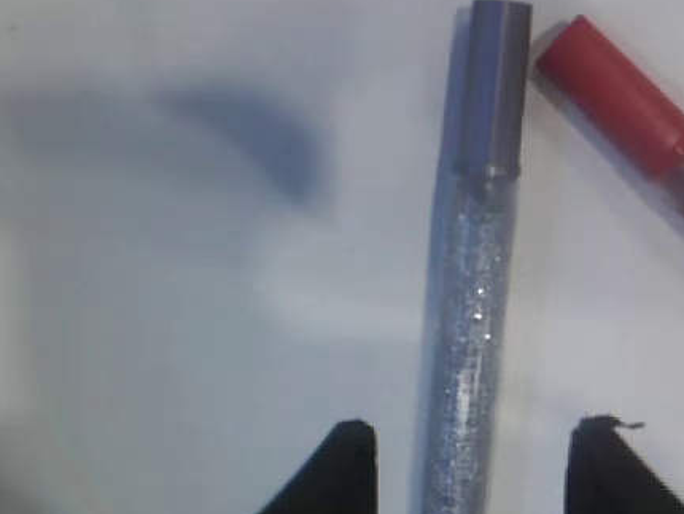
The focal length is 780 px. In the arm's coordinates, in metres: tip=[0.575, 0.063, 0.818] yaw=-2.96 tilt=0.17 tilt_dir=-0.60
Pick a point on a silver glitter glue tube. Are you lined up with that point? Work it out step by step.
Silver glitter glue tube: at (471, 312)
Going straight down, the gripper lands at: (495, 366)
Offset right in the picture ≈ -0.005 m
Offset up in the picture ≈ 0.012 m
Picture right, in the arm's axes = (cos(yaw), sin(yaw)) = (cos(-2.96), sin(-2.96)) = (-0.984, -0.181)
Picture up, in the arm's axes = (-sin(yaw), cos(yaw)) = (0.181, -0.984)
Move = offset right × picture right + offset up × picture up = -0.005 × (-0.984, -0.181) + 0.012 × (0.181, -0.984) = (0.007, -0.011) m
Target = tip + move = (0.575, 0.063) + (0.007, -0.011) = (0.582, 0.052) m
Distance to move = √(0.007² + (-0.011)²) = 0.013 m
Lined up (within 0.02 m)? 0.013 < 0.02, so yes
